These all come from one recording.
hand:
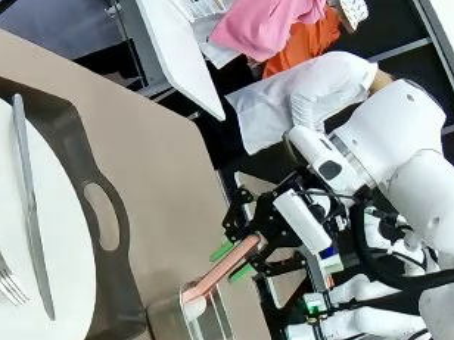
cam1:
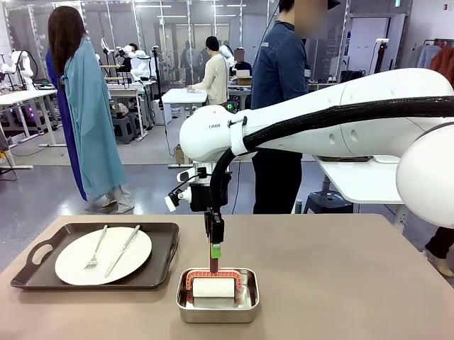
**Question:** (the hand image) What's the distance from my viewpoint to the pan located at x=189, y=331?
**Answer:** 0.627 m

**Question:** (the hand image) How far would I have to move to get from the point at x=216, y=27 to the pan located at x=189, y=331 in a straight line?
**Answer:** 1.753 m

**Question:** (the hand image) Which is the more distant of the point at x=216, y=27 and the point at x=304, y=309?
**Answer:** the point at x=304, y=309

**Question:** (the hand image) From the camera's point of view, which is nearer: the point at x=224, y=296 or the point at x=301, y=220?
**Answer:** the point at x=301, y=220

